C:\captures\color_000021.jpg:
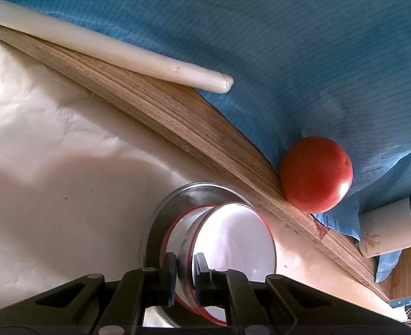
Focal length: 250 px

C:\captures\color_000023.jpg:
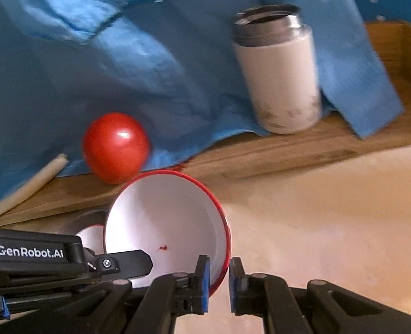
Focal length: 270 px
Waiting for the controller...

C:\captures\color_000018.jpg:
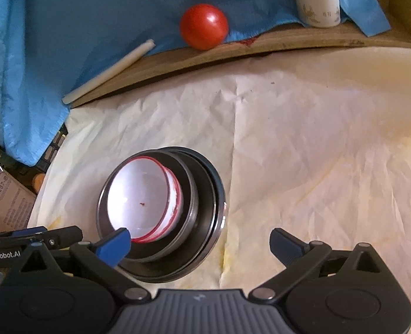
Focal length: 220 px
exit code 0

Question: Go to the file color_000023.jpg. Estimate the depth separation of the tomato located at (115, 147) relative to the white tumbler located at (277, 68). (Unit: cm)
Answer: 4.6

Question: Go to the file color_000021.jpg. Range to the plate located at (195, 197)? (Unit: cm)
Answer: 19.3

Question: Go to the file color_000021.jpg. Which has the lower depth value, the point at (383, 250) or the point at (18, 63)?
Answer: point at (18, 63)

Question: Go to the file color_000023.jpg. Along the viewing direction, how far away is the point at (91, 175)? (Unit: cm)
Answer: 31.1

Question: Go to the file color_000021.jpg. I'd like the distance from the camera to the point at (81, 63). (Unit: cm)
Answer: 17.0

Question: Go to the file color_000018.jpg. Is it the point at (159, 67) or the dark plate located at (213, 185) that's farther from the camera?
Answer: point at (159, 67)

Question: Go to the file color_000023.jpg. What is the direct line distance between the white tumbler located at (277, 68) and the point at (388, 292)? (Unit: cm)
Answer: 20.2

